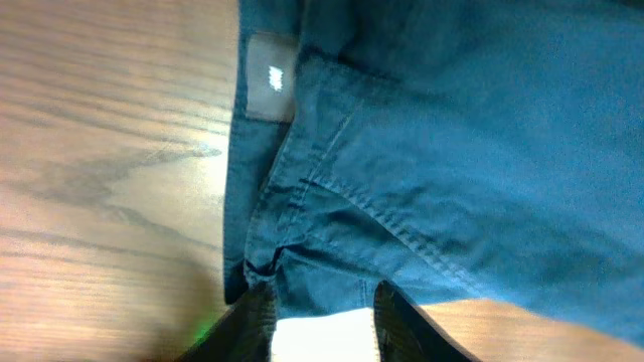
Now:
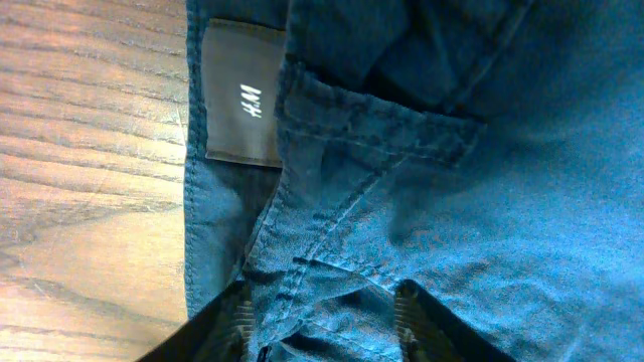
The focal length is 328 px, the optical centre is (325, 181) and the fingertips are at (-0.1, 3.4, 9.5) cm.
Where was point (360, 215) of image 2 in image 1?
[341, 146]
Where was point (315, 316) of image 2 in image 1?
[313, 230]
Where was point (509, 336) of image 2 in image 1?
[442, 237]
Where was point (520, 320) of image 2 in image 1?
[449, 226]
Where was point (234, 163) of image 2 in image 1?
[262, 119]
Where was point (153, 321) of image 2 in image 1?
[197, 244]
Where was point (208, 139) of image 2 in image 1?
[248, 104]
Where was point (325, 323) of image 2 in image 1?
[320, 234]
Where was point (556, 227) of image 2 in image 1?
[464, 156]
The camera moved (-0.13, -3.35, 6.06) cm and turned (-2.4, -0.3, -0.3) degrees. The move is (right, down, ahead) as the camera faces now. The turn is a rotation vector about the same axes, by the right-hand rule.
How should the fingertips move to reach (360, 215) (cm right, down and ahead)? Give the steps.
In image 1: (341, 146)
Lens distortion: small
Without the rotation = (341, 146) rotated by (2.4, 0.3, 0.3) degrees = (343, 132)
Disparity in y = 132 - 215 = -83 px
Pixels from centre = 132 - 181 = -49 px
Depth = (focal length * move down - pixels from centre * move ahead) / disparity = (328 * (-3.35) - (-49) * 6.06) / (-83) = (-1098.8 - (-296.94)) / (-83) = -801.86 / (-83) = 9.7 cm
Right of the camera = (x - centre x) * depth / focal length = (360 - 325) * 9.7 / 328 = 1.0 cm
Down from the camera = (y - centre y) * depth / focal length = (215 - 181) * 9.7 / 328 = 1.0 cm
From the fingertips = (right, down, depth) - fingertips = (1.0, 1.0, 9.7) - (-0.1, 3.4, 9.5) = (1.1, -2.4, 0.2) cm
Between the fingers? no
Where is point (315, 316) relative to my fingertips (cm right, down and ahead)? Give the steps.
In image 1: (313, 230)
Lens distortion: small
Without the rotation = (313, 230) rotated by (2.4, 0.3, 0.3) degrees = (315, 216)
Disparity in y = 216 - 316 = -100 px
Pixels from centre = 216 - 181 = 35 px
Depth = (focal length * move down - pixels from centre * move ahead) / disparity = (328 * (-3.35) - 35 * 6.06) / (-100) = (-1098.8 - 212.1) / (-100) = -1310.9 / (-100) = 13.1 cm
Right of the camera = (x - centre x) * depth / focal length = (315 - 325) * 13.1 / 328 = -0.4 cm
Down from the camera = (y - centre y) * depth / focal length = (316 - 181) * 13.1 / 328 = 5.4 cm
From the fingertips = (right, down, depth) - fingertips = (-0.4, 5.4, 13.1) - (-0.1, 3.4, 9.5) = (-0.3, 2.0, 3.6) cm
Between the fingers? no
